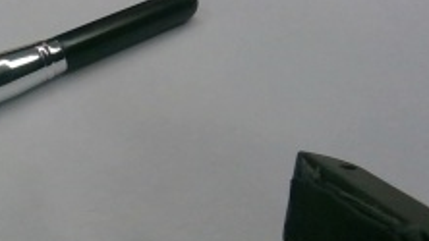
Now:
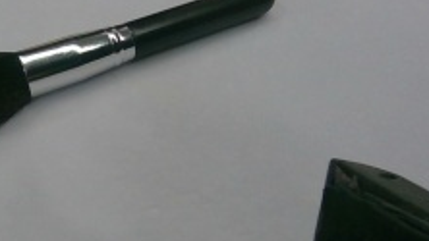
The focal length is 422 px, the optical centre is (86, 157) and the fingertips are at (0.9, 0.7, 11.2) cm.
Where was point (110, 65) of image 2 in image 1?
[43, 78]
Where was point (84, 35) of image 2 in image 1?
[14, 51]
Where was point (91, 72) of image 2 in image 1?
[25, 86]
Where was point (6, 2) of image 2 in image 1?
out of view
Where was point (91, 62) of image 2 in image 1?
[24, 77]
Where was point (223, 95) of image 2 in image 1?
[157, 98]
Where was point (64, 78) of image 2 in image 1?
out of view
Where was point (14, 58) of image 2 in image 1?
out of view
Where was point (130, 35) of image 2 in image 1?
[60, 48]
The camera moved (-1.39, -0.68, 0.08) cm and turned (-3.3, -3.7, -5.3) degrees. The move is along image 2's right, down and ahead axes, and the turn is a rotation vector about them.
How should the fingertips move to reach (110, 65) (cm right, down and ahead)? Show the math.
Match in image 1: (43, 78)
Lens distortion: small
Corrected for the turn = (43, 78) rotated by (3.3, 3.7, 5.3) degrees = (79, 51)
Disparity in x = 79 - 110 = -31 px
Pixels from centre = 79 - 86 = -7 px
Depth = (focal length * move right - pixels from centre * move ahead) / disparity = (422 * (-1.39) - (-7) * 0.08) / (-31) = (-586.58 - (-0.56)) / (-31) = -586.02 / (-31) = 18.9 cm
Right of the camera = (x - centre x) * depth / focal length = (110 - 86) * 18.9 / 422 = 1.1 cm
Down from the camera = (y - centre y) * depth / focal length = (65 - 157) * 18.9 / 422 = -4.1 cm
From the fingertips = (right, down, depth) - fingertips = (1.1, -4.1, 18.9) - (0.9, 0.7, 11.2) = (0.2, -4.8, 7.7) cm
Would the fingertips close on that exact spot? no
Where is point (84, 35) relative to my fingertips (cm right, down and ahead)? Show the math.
Match in image 1: (14, 51)
Lens distortion: small
Corrected for the turn = (14, 51) rotated by (3.3, 3.7, 5.3) degrees = (52, 21)
Disparity in x = 52 - 84 = -32 px
Pixels from centre = 52 - 86 = -34 px
Depth = (focal length * move right - pixels from centre * move ahead) / disparity = (422 * (-1.39) - (-34) * 0.08) / (-32) = (-586.58 - (-2.72)) / (-32) = -583.86 / (-32) = 18.2 cm
Right of the camera = (x - centre x) * depth / focal length = (84 - 86) * 18.2 / 422 = -0.1 cm
Down from the camera = (y - centre y) * depth / focal length = (35 - 157) * 18.2 / 422 = -5.3 cm
From the fingertips = (right, down, depth) - fingertips = (-0.1, -5.3, 18.2) - (0.9, 0.7, 11.2) = (-1.0, -6.0, 7.0) cm
Would the fingertips close on that exact spot? no
